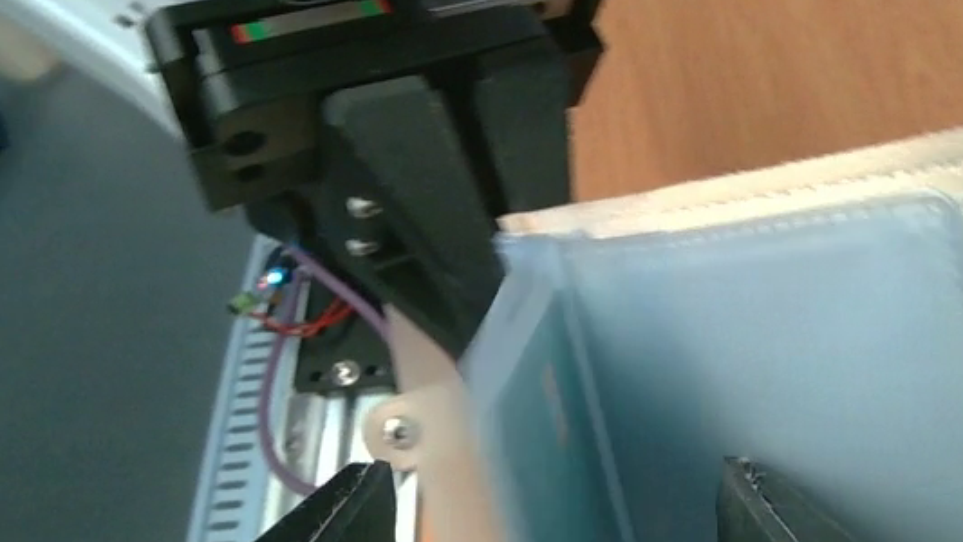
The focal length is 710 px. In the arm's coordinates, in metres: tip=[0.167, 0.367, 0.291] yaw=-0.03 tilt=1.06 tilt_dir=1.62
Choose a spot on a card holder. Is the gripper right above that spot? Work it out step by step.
Card holder: at (839, 345)
Where the gripper would land: (556, 501)
Error right in the image: about 0.037 m
Error up in the image: about 0.012 m
Image right, in the arm's axes = (cos(yaw), sin(yaw)) = (cos(-0.03), sin(-0.03)) = (1.000, -0.030)
Image up, in the arm's axes = (-sin(yaw), cos(yaw)) = (0.030, 1.000)
Move = error right * image right + error up * image up = 0.037 * (1.000, -0.030) + 0.012 * (0.030, 1.000) = (0.037, 0.011) m
Goal = tip + move = (0.167, 0.367) + (0.037, 0.011) = (0.204, 0.378) m
Distance to move = sqrt(0.037^2 + 0.011^2) = 0.039 m
Lined up (within 0.02 m)? 0.039 >= 0.02, so no
